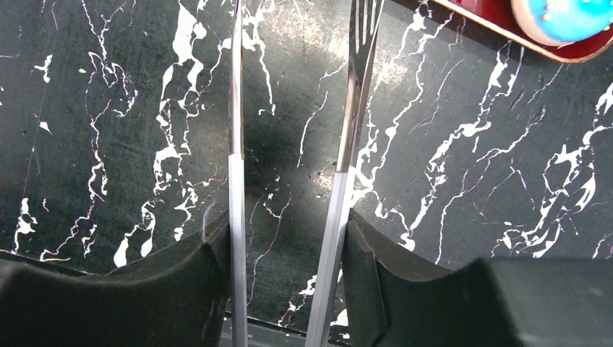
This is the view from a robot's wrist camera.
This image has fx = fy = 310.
Prompt: The blue donut at (558, 22): move left or right to align with the gripper?
A. left B. right
Response: A

Prompt: In the direction the gripper is pointing, would moving 130 mm leave the fingertips short of the red tray at (580, 53)?
A. No B. Yes
Response: A

Prompt: Please state how far the red tray at (580, 53) has to travel left/right, up/down and forward/back, in directions relative to the camera, to get to the blue donut at (558, 22).
A. 28 mm to the right; 10 mm up; 19 mm back B. 28 mm to the left; 10 mm up; 19 mm back
Response: B

